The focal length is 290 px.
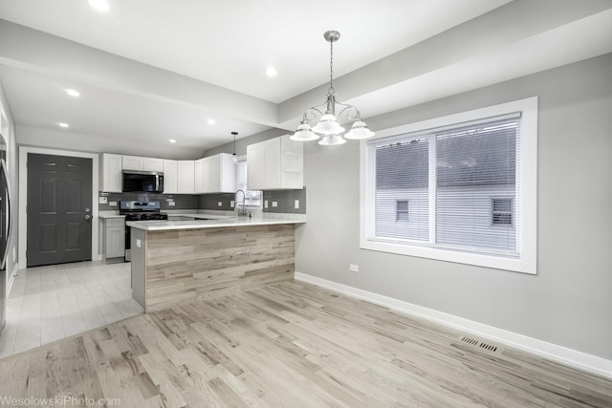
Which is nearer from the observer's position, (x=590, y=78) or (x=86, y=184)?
(x=590, y=78)

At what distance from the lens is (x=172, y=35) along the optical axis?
2502 millimetres

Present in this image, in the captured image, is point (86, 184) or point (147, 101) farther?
point (86, 184)

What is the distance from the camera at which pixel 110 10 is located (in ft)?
7.17

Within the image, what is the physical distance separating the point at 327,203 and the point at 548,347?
278cm

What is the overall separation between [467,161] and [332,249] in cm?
208

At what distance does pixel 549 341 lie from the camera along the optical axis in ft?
7.84

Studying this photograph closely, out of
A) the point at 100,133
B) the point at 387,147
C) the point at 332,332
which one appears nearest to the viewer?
the point at 332,332

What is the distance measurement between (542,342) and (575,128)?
1780 millimetres

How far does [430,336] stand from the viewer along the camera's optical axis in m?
2.71

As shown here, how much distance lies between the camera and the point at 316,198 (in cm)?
439

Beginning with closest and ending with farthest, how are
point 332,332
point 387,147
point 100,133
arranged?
point 332,332 < point 387,147 < point 100,133

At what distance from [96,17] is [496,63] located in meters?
3.22

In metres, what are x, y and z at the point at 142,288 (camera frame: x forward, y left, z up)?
(3.25, 1.85, -0.95)

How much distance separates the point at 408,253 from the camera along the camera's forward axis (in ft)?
10.8

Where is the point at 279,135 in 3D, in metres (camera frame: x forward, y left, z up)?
(5.10, 0.47, 1.22)

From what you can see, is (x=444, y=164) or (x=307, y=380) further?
(x=444, y=164)

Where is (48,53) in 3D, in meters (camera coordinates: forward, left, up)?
(2.46, 2.21, 1.30)

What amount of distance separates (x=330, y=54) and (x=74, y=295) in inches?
171

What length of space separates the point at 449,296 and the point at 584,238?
1213mm

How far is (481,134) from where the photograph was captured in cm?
286

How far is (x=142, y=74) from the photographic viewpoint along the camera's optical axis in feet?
9.69

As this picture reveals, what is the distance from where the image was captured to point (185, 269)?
348 cm
